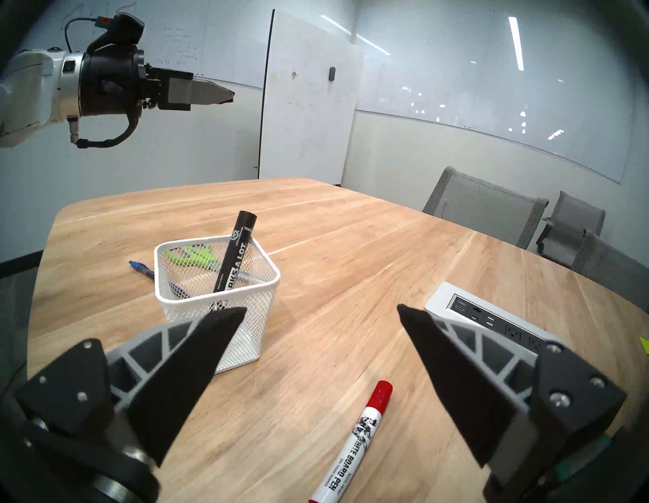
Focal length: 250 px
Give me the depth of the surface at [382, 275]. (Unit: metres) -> 0.456 metres
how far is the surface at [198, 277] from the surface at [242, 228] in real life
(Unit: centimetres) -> 7.3 centimetres
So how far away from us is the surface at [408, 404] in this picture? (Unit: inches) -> 9.1 inches
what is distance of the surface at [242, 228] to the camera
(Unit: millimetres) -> 248 millimetres
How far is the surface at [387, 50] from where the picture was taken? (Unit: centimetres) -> 238.0 centimetres
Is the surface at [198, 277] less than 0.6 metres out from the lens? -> Yes
